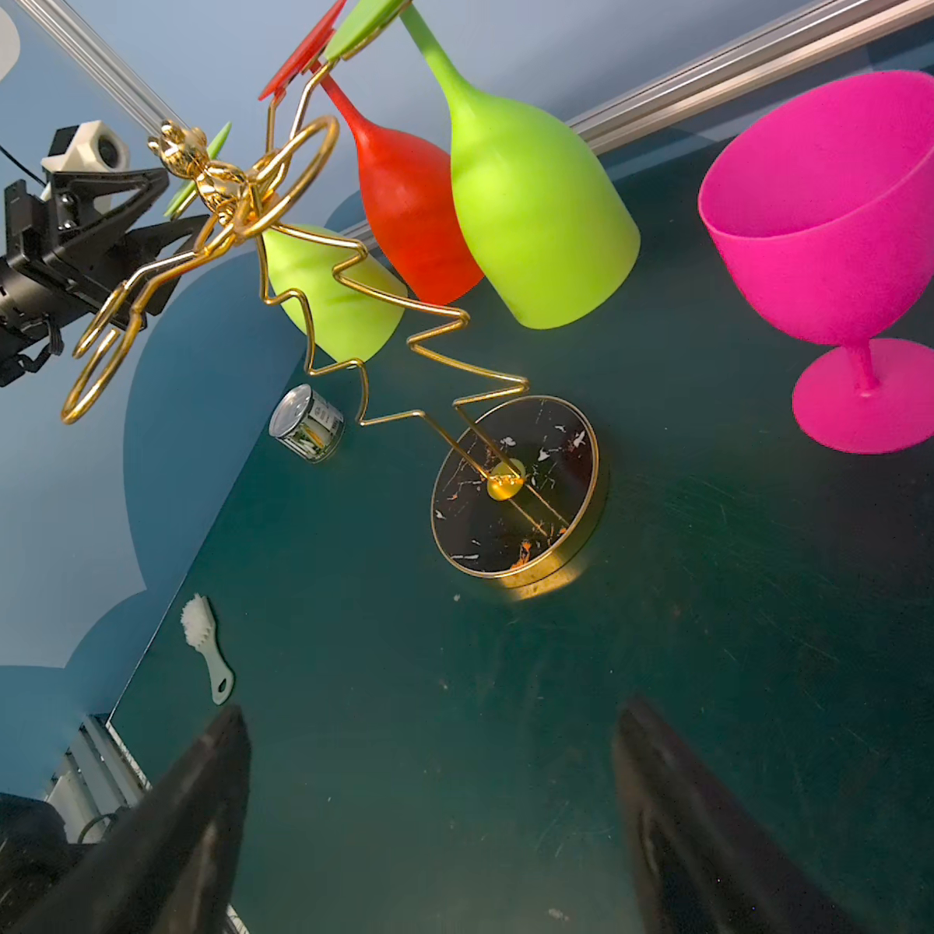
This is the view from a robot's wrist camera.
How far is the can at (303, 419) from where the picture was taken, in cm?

Somewhere near 64.0cm.

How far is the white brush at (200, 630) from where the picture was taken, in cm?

Somewhere near 63.2cm.

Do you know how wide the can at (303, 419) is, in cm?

It measures about 9.3cm.

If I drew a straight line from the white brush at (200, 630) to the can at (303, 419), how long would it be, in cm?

Looks like 26.8cm.

